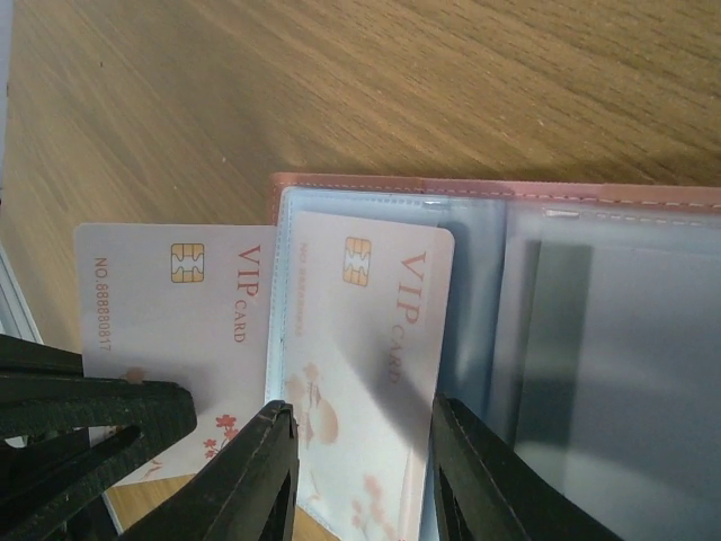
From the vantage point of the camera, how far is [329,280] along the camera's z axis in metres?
0.114

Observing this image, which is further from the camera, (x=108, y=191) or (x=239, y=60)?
(x=108, y=191)

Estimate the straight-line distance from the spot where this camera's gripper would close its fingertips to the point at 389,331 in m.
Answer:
0.021

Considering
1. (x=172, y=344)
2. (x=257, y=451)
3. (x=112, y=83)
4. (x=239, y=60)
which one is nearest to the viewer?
(x=257, y=451)

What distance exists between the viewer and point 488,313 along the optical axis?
9.2 centimetres

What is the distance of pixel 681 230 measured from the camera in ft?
0.238

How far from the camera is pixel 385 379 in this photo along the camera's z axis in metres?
0.105

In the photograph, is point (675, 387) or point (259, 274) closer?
point (675, 387)

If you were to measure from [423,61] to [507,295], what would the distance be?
6.0 centimetres

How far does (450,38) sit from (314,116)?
4.6 cm

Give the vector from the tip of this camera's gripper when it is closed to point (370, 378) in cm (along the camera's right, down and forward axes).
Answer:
(0.1, -0.7, 1.2)

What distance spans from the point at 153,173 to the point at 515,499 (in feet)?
0.653

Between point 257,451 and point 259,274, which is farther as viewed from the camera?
point 259,274

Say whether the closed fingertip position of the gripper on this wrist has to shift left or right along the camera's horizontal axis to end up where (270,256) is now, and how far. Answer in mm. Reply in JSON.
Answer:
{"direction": "left", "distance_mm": 27}

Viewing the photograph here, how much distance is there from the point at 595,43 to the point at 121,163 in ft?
0.717

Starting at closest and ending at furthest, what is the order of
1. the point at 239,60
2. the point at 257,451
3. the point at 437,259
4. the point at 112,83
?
the point at 257,451, the point at 437,259, the point at 239,60, the point at 112,83

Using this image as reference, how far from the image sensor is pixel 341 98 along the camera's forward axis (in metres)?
0.124

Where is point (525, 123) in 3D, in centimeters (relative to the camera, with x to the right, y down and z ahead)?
(3.4, -3.1, 9.2)

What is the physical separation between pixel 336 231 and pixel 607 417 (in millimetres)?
71

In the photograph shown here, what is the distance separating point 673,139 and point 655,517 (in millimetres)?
66

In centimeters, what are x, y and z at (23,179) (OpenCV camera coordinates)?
(-26.8, -7.3, 34.4)

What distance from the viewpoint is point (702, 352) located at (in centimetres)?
7.0

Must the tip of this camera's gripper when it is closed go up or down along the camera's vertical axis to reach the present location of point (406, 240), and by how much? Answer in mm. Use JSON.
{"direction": "up", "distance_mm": 40}

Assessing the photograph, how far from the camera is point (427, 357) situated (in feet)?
0.317

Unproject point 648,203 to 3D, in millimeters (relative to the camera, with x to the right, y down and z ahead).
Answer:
(52, -12, 79)

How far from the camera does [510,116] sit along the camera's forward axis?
9.4 centimetres

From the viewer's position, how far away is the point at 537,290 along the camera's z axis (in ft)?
0.281
